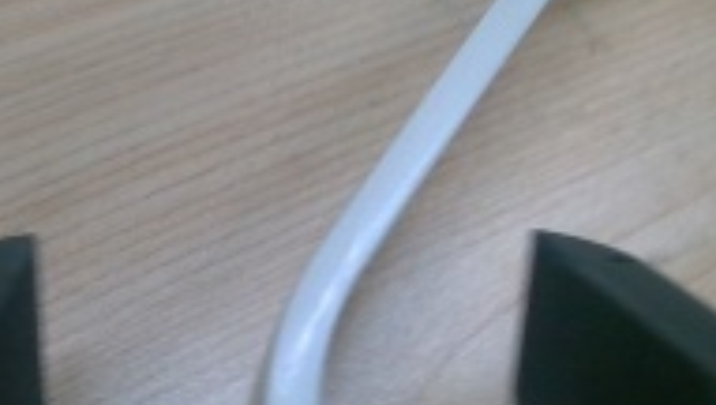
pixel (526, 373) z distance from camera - 11.1 centimetres
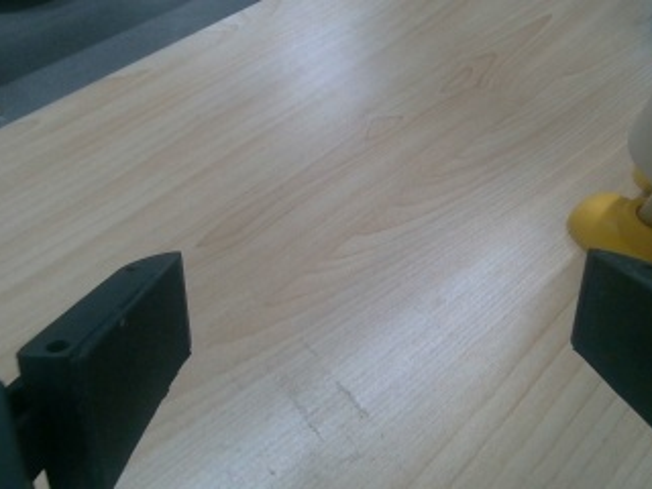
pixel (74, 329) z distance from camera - 6.6 centimetres
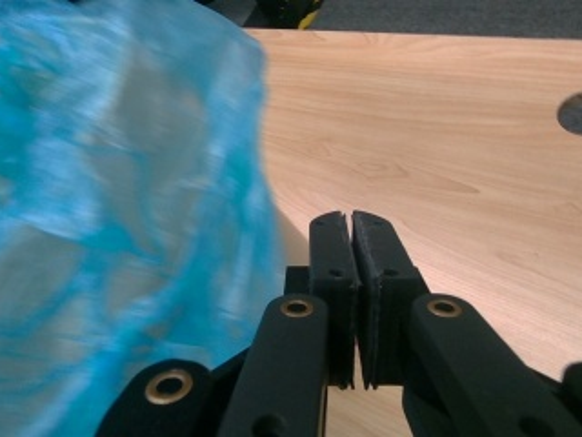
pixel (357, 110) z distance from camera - 46.6 centimetres
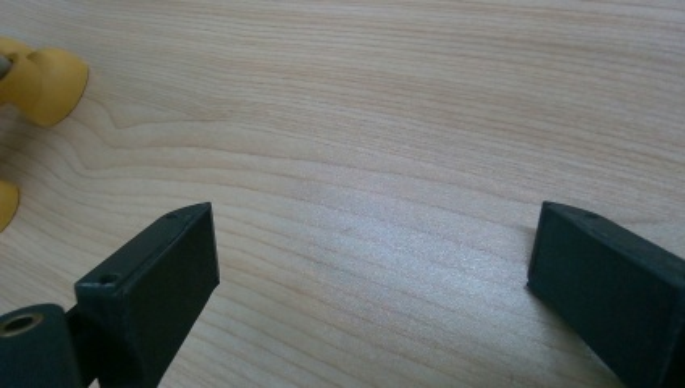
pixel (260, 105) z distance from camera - 15.4 centimetres
